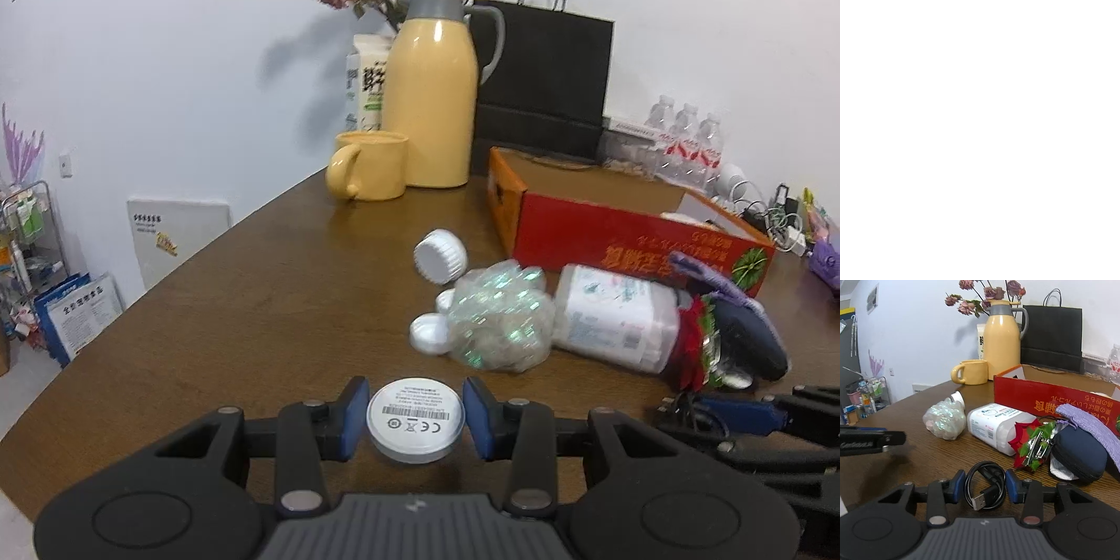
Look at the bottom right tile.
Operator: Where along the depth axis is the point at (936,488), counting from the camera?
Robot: approximately 8.1 centimetres
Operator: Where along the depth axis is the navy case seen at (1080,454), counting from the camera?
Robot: approximately 13.3 centimetres
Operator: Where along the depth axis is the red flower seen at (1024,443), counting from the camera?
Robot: approximately 16.3 centimetres
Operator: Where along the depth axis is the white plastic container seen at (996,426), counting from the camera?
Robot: approximately 19.5 centimetres
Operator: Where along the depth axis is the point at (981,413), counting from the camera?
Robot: approximately 22.5 centimetres
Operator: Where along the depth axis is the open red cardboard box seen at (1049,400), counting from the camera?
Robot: approximately 27.8 centimetres
